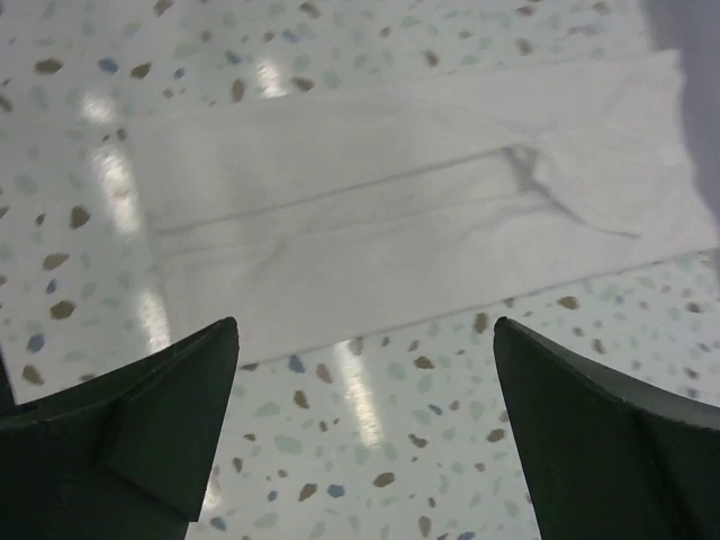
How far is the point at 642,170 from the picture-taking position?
1.598 feet

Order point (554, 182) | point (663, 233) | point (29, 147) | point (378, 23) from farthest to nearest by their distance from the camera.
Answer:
point (663, 233)
point (554, 182)
point (378, 23)
point (29, 147)

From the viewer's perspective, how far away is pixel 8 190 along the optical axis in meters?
0.354

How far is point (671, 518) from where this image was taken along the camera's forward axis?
0.217 ft

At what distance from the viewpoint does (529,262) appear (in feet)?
1.484

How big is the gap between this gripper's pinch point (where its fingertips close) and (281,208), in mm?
275

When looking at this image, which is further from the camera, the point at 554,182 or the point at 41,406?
the point at 554,182

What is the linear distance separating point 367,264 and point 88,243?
0.238 metres

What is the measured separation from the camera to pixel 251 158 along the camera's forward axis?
0.398 meters

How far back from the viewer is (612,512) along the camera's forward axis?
3.09 inches

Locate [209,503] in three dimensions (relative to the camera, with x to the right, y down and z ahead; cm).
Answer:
(-13.7, 19.4, 37.6)

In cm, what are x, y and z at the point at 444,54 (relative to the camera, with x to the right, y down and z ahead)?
(7.7, -22.4, 44.4)

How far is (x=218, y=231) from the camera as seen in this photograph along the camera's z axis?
389 mm

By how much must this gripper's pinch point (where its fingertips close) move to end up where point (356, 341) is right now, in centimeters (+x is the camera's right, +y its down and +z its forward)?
(-1.1, 4.2, 26.2)

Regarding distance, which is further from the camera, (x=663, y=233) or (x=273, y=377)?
(x=663, y=233)

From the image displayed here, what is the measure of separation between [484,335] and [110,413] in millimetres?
398

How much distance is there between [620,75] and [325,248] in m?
0.385

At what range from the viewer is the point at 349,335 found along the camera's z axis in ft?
1.344

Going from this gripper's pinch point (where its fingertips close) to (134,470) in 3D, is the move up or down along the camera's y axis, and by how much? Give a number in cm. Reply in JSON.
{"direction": "down", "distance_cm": 1.9}

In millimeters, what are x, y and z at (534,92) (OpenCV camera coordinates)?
(175, -194, 464)

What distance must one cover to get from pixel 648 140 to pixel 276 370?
47.3cm

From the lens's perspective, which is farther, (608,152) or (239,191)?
(608,152)

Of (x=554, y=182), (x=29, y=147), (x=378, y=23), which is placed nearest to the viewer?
(x=29, y=147)

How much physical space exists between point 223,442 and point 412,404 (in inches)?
6.82

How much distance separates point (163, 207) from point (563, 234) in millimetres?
389

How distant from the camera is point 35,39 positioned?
363 mm

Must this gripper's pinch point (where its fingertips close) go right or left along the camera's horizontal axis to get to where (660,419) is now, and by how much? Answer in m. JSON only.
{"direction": "right", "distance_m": 0.047}
